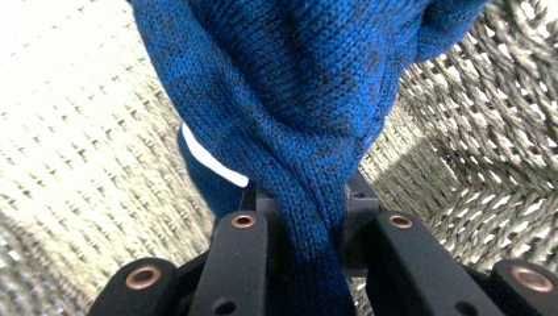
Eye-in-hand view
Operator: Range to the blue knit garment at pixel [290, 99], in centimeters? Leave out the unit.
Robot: 7.3
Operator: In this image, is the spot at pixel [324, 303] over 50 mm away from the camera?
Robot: Yep.
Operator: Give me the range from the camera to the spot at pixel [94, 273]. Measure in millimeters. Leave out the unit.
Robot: 186
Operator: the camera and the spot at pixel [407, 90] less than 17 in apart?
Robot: Yep.
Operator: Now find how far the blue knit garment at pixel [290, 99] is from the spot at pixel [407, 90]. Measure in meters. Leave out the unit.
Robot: 0.144
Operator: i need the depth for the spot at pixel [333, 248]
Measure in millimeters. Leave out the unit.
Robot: 79
